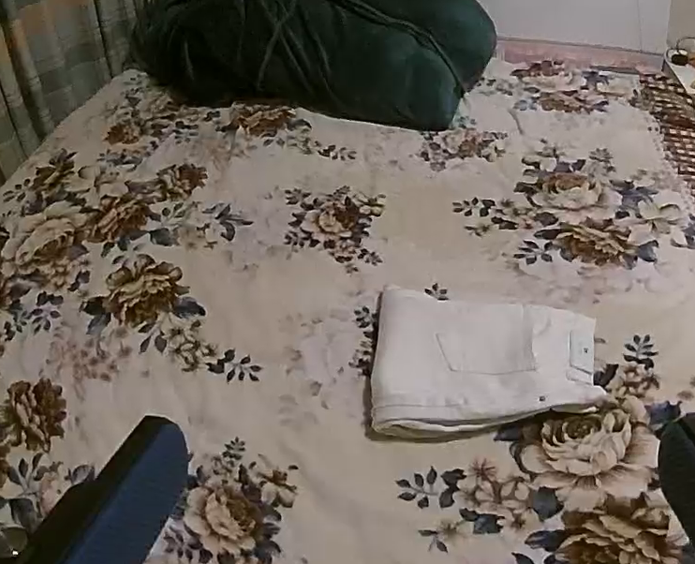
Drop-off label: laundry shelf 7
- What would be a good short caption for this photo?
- Folded white garment on a bed
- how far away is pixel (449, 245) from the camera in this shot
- 0.973 meters.
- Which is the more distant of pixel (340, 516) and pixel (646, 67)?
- Pixel (646, 67).
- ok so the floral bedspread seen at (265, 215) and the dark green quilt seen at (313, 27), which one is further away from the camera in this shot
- The dark green quilt.
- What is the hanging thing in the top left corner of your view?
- It is a patterned curtain.
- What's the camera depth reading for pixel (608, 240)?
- 0.946 meters.
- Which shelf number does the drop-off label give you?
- The label gives shelf 7.
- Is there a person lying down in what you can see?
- No, there is nobody in view.
